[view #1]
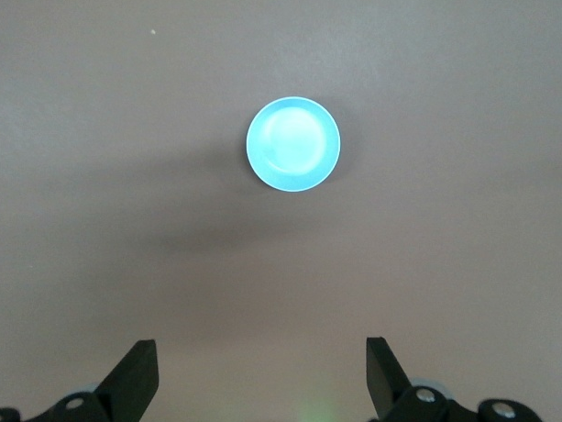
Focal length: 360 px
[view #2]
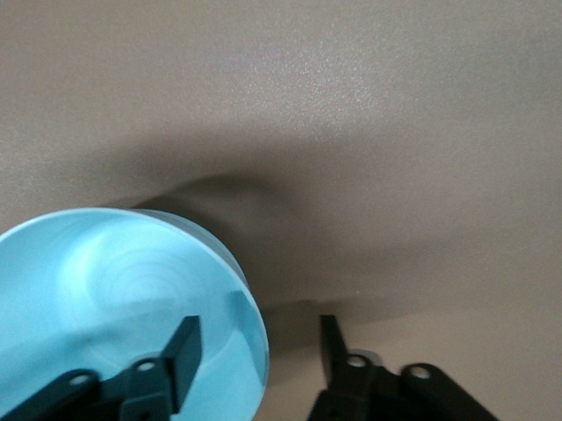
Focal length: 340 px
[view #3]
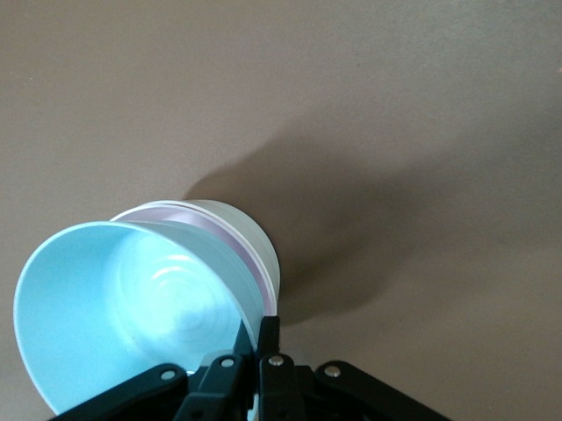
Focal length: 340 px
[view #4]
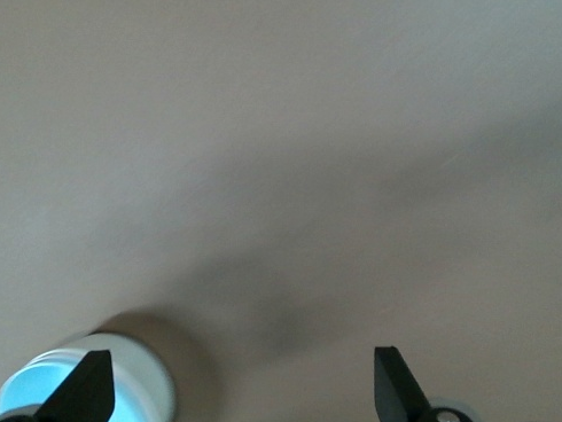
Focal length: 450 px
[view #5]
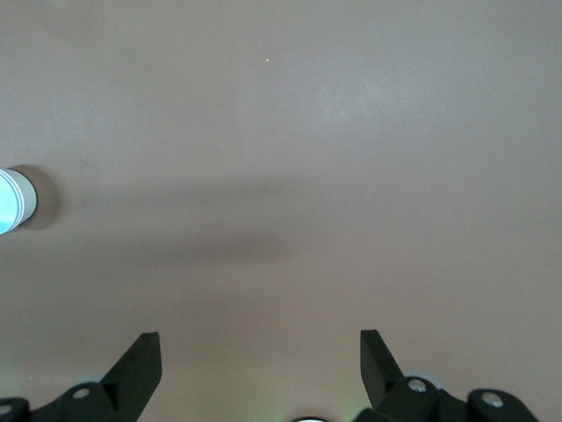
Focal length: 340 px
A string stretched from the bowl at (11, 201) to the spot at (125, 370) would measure 23.3 inches.
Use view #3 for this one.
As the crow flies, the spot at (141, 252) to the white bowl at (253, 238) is 2.4 inches.
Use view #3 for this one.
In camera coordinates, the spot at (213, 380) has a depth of 4.2 inches.
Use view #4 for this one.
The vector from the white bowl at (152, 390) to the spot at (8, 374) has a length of 6.3 inches.
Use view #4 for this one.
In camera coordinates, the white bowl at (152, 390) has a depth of 12.2 inches.
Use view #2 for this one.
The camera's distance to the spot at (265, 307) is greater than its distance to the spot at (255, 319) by 1.0 inches.
